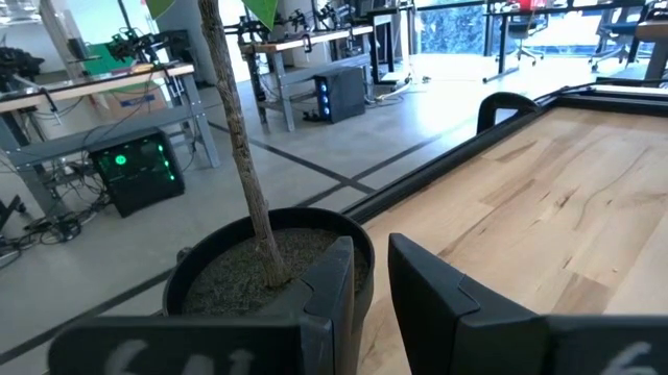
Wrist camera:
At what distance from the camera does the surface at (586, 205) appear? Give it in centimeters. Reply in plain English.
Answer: Approximately 37 centimetres.
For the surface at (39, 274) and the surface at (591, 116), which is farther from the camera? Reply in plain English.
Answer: The surface at (39, 274), it's more distant.
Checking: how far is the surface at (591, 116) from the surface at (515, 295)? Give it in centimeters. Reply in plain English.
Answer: My estimate is 51 centimetres.
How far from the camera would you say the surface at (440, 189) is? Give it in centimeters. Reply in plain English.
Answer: About 44 centimetres from the camera.
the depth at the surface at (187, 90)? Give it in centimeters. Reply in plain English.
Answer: Somewhere near 259 centimetres.
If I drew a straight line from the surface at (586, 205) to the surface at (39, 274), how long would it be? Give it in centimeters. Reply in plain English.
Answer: Roughly 242 centimetres.
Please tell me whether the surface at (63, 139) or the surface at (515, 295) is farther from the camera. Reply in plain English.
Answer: The surface at (63, 139) is deeper.
